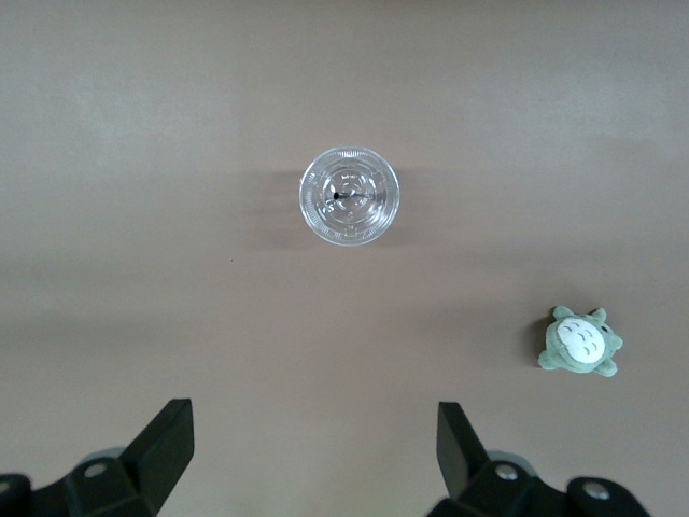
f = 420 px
> How much distance separates the camera from the spot at pixel (276, 204)?
A) 550mm B) 913mm
A
> What distance is the spot at pixel (96, 110) from the camera at?
A) 869mm B) 307mm C) 1461mm D) 516mm
D
> what is distance of the spot at pixel (406, 166) to the camera
A) 812mm B) 1208mm C) 546mm D) 367mm
C
